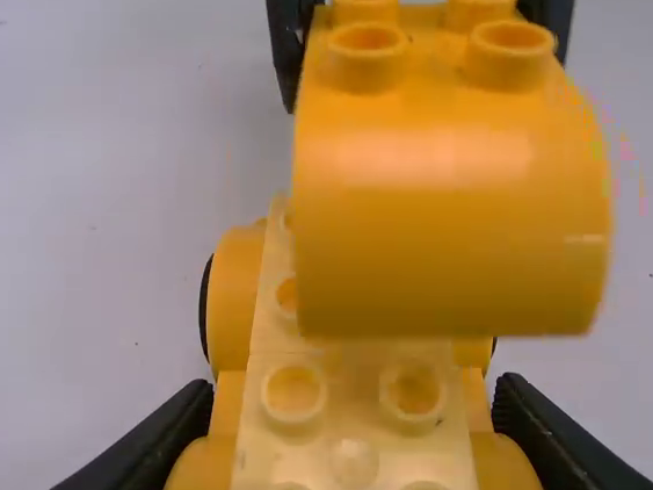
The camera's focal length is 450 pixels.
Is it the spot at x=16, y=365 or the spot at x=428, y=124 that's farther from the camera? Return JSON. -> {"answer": "spot at x=16, y=365"}
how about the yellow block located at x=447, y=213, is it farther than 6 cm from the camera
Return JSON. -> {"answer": false}
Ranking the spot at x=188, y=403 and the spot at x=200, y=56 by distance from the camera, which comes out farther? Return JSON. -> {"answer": "spot at x=200, y=56"}
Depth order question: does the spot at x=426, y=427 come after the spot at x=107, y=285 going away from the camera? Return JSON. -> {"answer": false}
